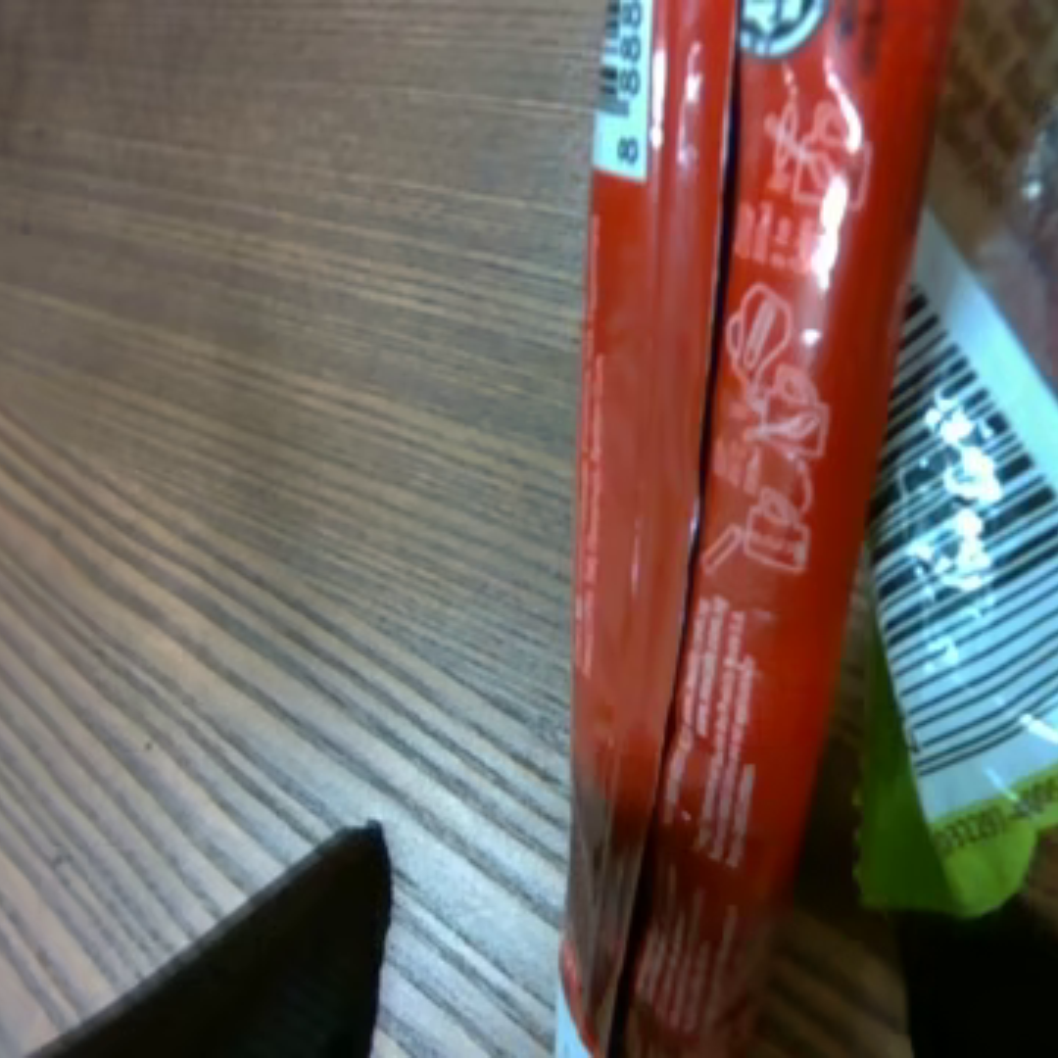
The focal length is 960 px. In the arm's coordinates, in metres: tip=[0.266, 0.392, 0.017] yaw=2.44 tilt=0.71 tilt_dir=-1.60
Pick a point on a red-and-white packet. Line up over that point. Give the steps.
Red-and-white packet: at (765, 98)
Where the gripper would land: (750, 823)
Gap right in the image ≈ 0.028 m
Gap up in the image ≈ 0.055 m
Image right, in the arm's axes = (cos(yaw), sin(yaw)) = (cos(2.44), sin(2.44)) = (-0.764, 0.645)
Image up, in the arm's axes = (-sin(yaw), cos(yaw)) = (-0.645, -0.764)
Move = gap right × image right + gap up × image up = 0.028 × (-0.764, 0.645) + 0.055 × (-0.645, -0.764) = (-0.057, -0.024) m
Target = tip + move = (0.266, 0.392) + (-0.057, -0.024) = (0.209, 0.368) m
Length of the move = √((-0.057)² + (-0.024)²) = 0.062 m
Lined up before the move (within 0.02 m)? 0.062 ≥ 0.02, so no
